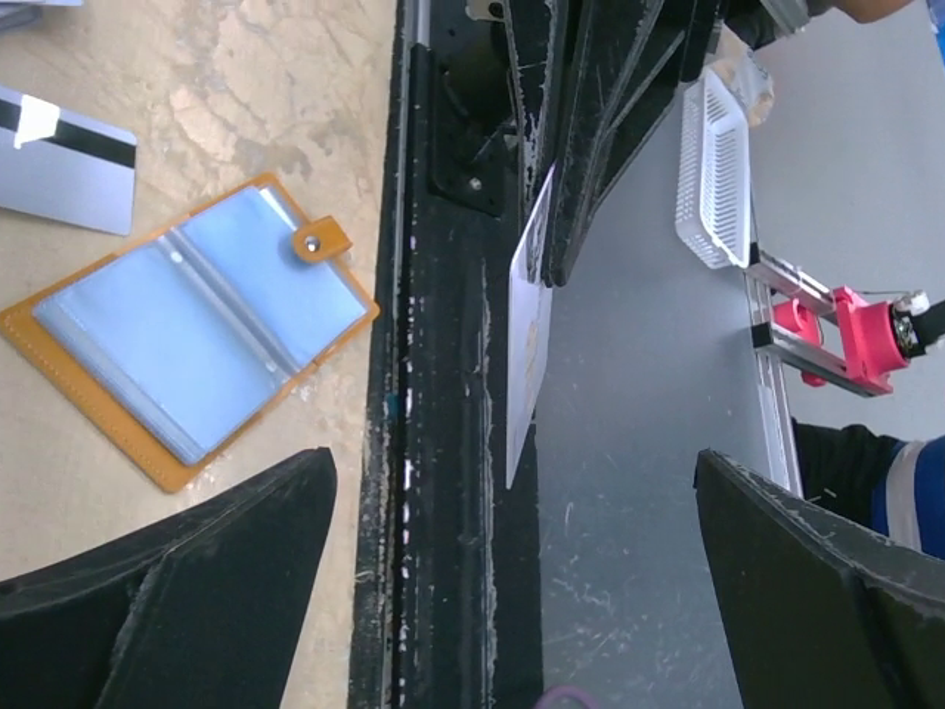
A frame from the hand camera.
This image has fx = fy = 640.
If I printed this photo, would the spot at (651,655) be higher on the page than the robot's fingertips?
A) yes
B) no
B)
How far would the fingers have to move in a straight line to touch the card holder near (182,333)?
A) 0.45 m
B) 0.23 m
B)
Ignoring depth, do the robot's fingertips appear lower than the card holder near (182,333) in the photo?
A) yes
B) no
A)
